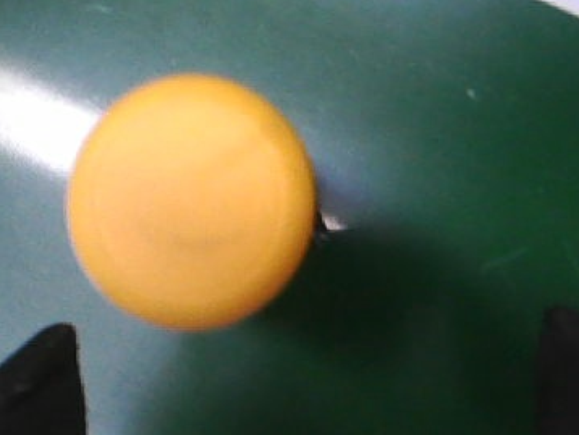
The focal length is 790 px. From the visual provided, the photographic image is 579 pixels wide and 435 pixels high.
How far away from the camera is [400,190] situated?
19.2cm

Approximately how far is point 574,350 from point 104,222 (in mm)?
63

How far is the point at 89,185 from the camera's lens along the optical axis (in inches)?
4.27

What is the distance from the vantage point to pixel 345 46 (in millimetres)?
194

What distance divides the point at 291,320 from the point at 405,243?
0.109 ft

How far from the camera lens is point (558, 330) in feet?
0.35

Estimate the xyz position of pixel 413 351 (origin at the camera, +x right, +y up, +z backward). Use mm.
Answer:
(30, -32, -190)

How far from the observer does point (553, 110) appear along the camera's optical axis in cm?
19.1

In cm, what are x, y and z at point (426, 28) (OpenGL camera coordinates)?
(3.4, 4.7, -19.3)

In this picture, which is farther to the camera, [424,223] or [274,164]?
[424,223]

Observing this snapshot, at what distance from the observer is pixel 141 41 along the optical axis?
19.7 cm

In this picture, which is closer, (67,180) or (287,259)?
(287,259)

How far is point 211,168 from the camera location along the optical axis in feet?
0.35

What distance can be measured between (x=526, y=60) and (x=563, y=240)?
4.5 centimetres

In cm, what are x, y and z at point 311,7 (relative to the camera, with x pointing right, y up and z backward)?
(0.5, 5.2, -19.4)

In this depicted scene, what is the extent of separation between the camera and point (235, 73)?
0.639 ft

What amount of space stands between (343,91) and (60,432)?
0.11 meters

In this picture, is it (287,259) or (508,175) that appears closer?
(287,259)

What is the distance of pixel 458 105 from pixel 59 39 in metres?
0.10

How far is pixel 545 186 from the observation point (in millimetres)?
190
